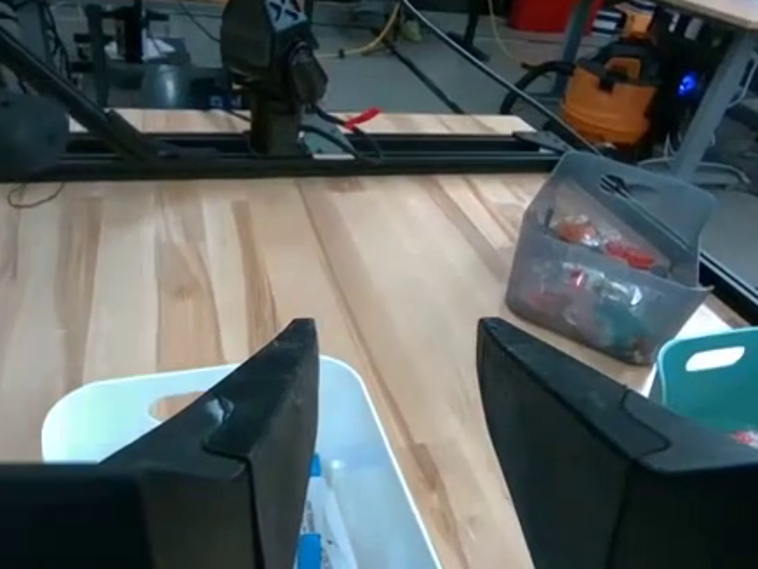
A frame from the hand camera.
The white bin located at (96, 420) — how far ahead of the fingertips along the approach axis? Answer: 4.3 inches.
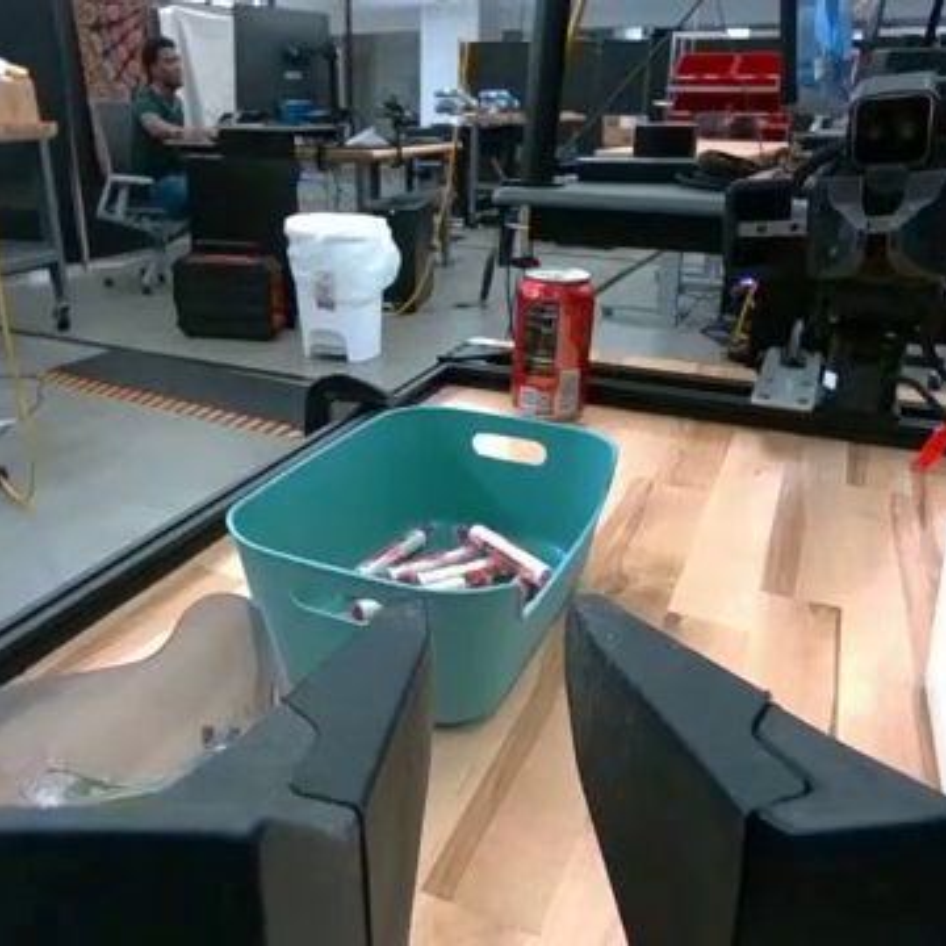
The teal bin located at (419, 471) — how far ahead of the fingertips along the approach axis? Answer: 15.8 inches.
